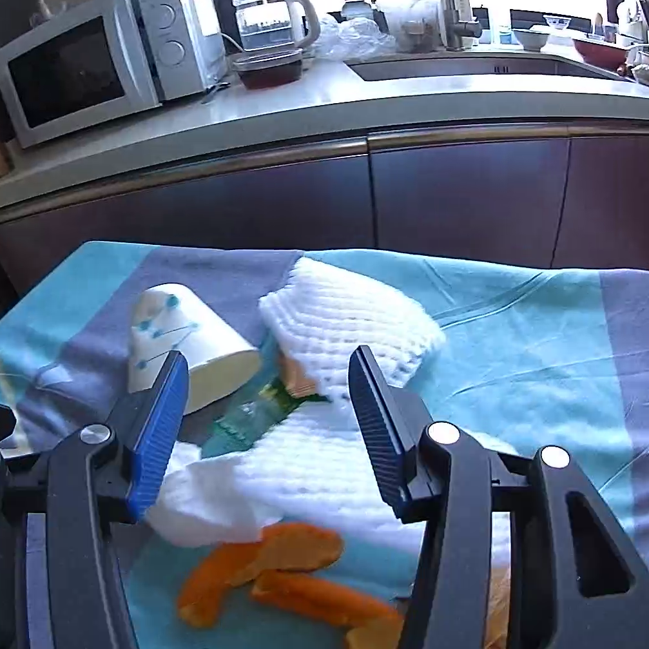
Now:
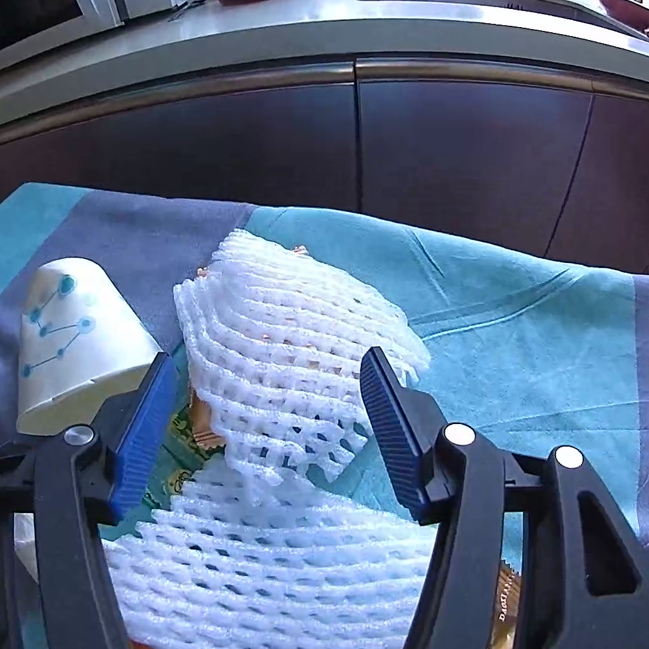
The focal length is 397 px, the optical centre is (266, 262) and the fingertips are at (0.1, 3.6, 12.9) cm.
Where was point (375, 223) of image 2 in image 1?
[395, 255]
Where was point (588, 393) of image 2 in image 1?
[570, 354]
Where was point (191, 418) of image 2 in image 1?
[284, 383]
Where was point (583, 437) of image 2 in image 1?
[571, 382]
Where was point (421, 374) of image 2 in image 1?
[439, 351]
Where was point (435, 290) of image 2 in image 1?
[444, 296]
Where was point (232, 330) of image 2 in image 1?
[300, 325]
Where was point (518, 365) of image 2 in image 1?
[512, 339]
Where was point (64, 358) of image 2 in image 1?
[178, 351]
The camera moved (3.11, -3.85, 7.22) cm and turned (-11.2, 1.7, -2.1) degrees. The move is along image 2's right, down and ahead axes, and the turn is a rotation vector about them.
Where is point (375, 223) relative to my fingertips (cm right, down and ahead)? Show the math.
Match in image 1: (395, 255)
Lens distortion: small
Without the rotation = (395, 255) rotated by (11.2, -1.7, 2.1) degrees = (386, 181)
Shift in y = 181 - 223 = -42 px
Pixels from centre = 181 - 262 = -81 px
Depth = (focal length * move down - pixels from centre * move ahead) / shift = (397 * (-3.85) - (-81) * 7.22) / (-42) = (-1528.45 - (-584.82)) / (-42) = -943.63 / (-42) = 22.5 cm
Right of the camera ~ 6.4 cm
Down from the camera ~ -2.2 cm
From the fingertips = (right, down, depth) - fingertips = (6.4, -2.2, 22.5) - (0.1, 3.6, 12.9) = (6.3, -5.8, 9.6) cm
Would the fingertips close on that exact spot? no
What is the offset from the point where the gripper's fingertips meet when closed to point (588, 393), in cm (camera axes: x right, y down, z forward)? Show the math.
Match in image 1: (570, 354)
Lens distortion: too large to triangulate
Depth ~ 14.0 cm
Right of the camera ~ 15.9 cm
Down from the camera ~ 6.5 cm
From the fingertips = (right, down, depth) - fingertips = (15.9, 6.5, 14.0) - (0.1, 3.6, 12.9) = (15.8, 2.9, 1.1) cm
Would the fingertips close on that exact spot? no
